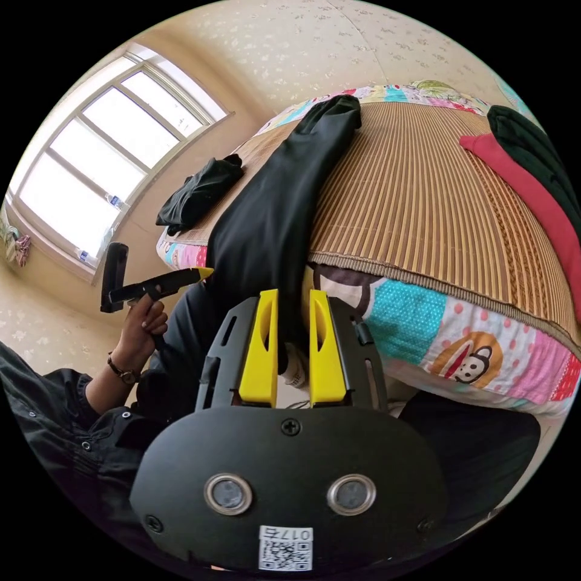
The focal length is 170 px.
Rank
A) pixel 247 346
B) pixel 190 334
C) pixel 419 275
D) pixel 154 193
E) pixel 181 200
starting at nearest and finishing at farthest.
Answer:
pixel 247 346 < pixel 419 275 < pixel 190 334 < pixel 181 200 < pixel 154 193

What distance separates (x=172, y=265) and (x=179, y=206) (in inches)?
8.43

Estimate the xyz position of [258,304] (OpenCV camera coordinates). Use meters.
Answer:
(-0.020, 0.004, 0.103)

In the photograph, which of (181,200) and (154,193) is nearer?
(181,200)

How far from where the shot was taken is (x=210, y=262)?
295 millimetres

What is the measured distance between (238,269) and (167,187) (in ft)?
4.283

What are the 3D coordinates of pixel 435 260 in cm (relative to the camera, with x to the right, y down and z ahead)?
(12.5, -3.2, 11.4)

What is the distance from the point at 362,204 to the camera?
174mm

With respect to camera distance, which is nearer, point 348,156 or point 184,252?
point 348,156

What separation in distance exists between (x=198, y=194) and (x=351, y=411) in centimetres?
56.3

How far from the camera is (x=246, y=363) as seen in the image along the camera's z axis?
0.071m

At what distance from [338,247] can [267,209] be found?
0.138 metres

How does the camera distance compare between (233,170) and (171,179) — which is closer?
(233,170)

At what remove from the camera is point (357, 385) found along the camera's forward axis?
0.061 meters

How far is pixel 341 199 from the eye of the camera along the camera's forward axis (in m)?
0.194

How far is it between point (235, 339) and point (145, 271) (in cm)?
139.9

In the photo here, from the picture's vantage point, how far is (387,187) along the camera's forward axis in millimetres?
165

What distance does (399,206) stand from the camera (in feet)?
0.489

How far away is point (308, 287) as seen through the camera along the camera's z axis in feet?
0.603

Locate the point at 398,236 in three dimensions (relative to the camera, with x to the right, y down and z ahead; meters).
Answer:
(0.104, -0.059, 0.139)

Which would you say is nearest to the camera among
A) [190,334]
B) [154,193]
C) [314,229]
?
[314,229]

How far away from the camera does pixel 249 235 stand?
0.779ft

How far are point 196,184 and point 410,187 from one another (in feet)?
1.847
